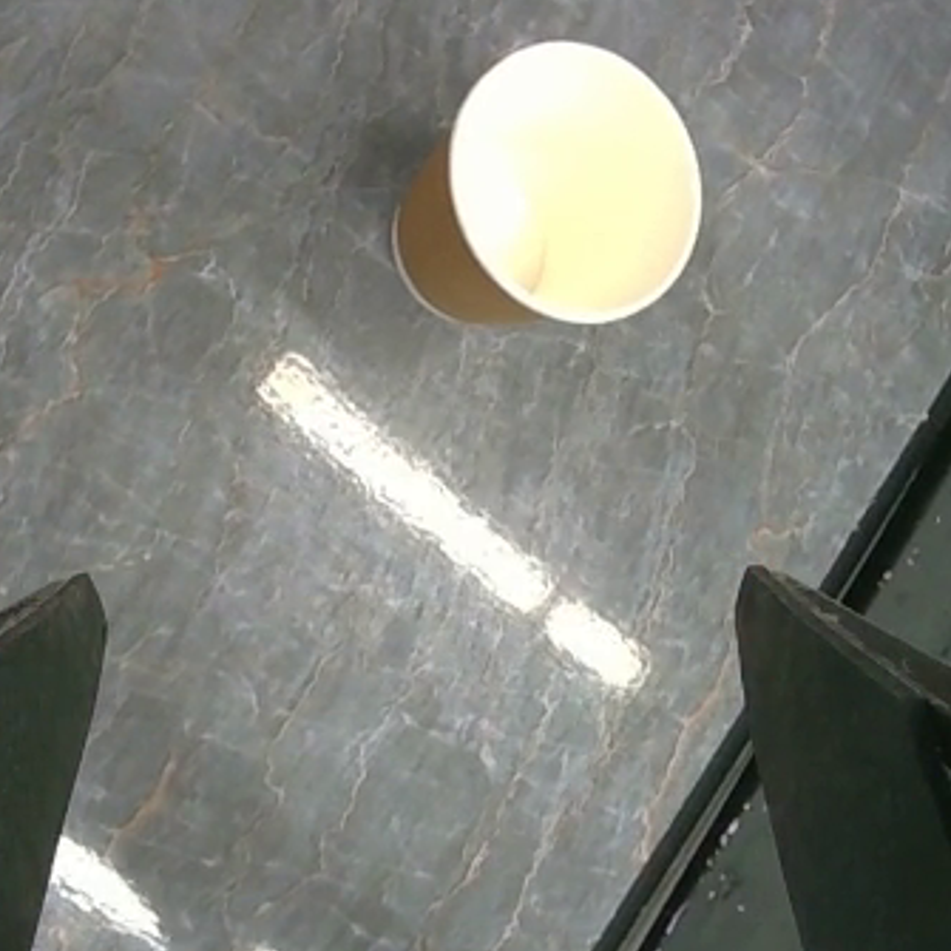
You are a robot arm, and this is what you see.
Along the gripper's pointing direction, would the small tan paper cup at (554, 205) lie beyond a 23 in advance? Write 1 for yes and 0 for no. 0
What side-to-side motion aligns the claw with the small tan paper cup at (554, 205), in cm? 5.1 cm right or so.
